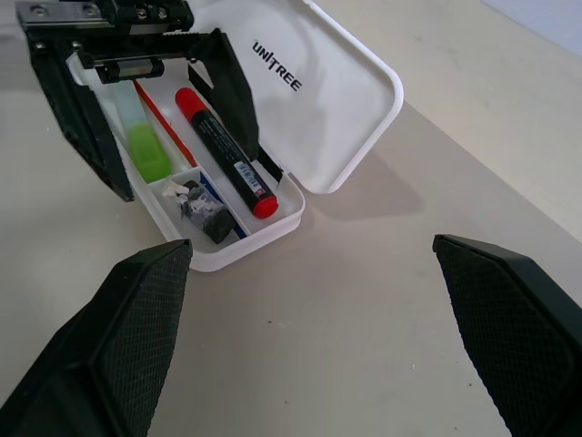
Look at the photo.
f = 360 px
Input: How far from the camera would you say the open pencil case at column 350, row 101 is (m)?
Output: 0.227 m
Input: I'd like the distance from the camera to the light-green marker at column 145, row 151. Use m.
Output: 0.225 m
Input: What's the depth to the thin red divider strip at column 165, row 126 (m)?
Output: 0.254 m
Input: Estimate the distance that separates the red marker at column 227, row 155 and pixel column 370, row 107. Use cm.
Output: 9.6 cm
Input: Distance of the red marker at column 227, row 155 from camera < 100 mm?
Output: Nope
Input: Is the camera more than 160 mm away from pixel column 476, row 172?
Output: Yep
